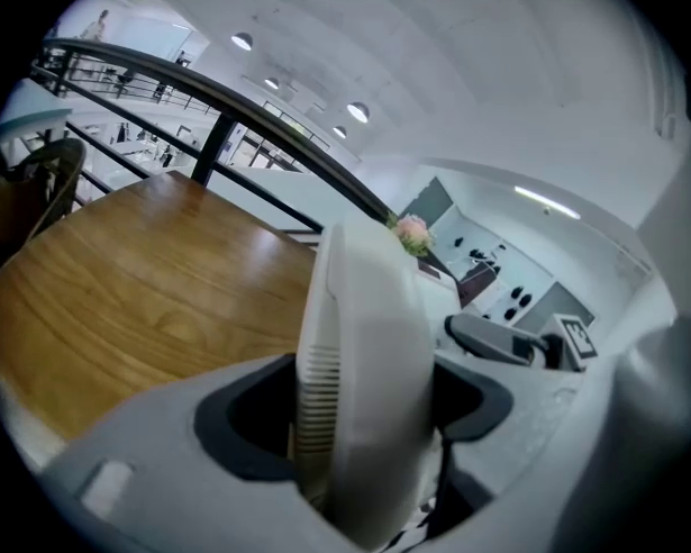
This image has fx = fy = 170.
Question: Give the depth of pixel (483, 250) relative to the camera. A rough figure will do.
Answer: roughly 347 cm

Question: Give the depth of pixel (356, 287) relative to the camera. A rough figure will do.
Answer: roughly 9 cm

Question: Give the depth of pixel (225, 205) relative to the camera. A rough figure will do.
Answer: roughly 54 cm

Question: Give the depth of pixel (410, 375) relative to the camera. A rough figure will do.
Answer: roughly 8 cm

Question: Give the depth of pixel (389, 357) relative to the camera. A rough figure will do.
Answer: roughly 8 cm

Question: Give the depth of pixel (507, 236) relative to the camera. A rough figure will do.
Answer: roughly 296 cm

